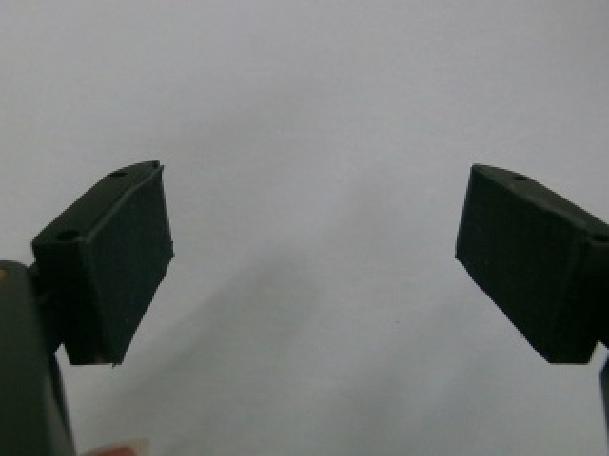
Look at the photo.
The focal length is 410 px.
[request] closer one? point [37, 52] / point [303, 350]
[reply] point [303, 350]
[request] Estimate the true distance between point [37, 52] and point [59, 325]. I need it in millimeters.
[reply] 157
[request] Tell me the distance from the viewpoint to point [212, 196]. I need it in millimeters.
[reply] 151
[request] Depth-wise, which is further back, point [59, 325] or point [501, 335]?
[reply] point [501, 335]
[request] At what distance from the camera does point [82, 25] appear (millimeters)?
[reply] 184
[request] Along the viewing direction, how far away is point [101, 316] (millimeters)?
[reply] 74
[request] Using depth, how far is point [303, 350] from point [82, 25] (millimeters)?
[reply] 175
